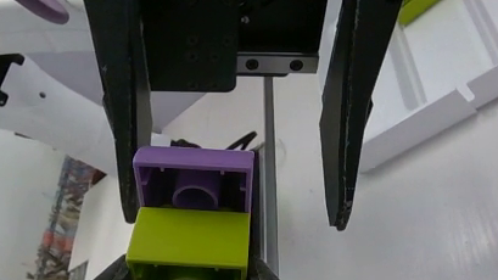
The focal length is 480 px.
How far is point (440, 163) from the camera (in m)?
0.444
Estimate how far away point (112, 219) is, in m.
0.983
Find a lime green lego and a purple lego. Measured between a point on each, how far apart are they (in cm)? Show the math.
Lime green lego: at (188, 255), depth ~ 12.3 cm
Purple lego: at (203, 179), depth ~ 13.0 cm
Offset across the image ~ 2.0 cm
Depth offset = 13.0 - 12.3 = 0.7 cm
Distance = sqrt(offset across the image**2 + depth offset**2) = sqrt(2.0**2 + 0.7**2) = 2.1 cm
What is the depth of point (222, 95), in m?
0.820
